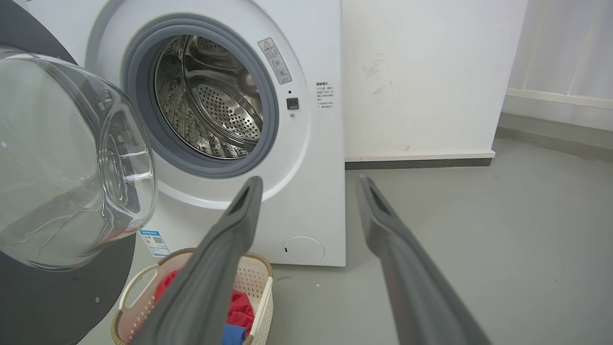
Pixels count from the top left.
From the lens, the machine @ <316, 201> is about 21.6 inches away.
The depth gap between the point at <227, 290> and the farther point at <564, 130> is 42.8 inches.
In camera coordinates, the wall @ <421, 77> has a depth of 36.4 inches.
